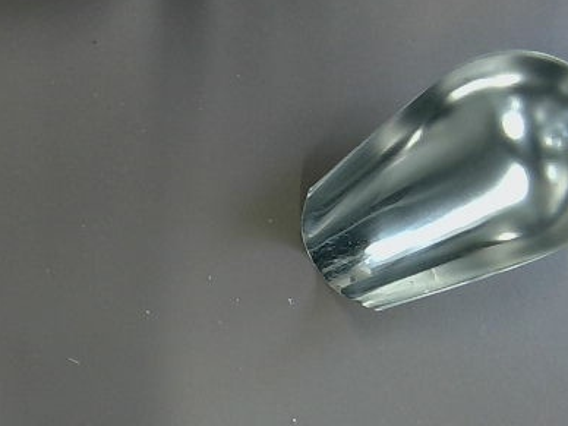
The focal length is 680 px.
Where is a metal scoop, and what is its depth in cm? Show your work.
Location: (470, 179)
Edges: (461, 67), (532, 261)
Apparent size = √((532 − 461)² + (261 − 67)²) = 207 px
Real size ≈ 9.8 cm
Depth = focal length × real size / apparent size = 680 × 9.8 / 207 = 32.2 cm
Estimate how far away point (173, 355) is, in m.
0.356
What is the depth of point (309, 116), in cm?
35.2
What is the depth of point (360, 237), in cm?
33.7
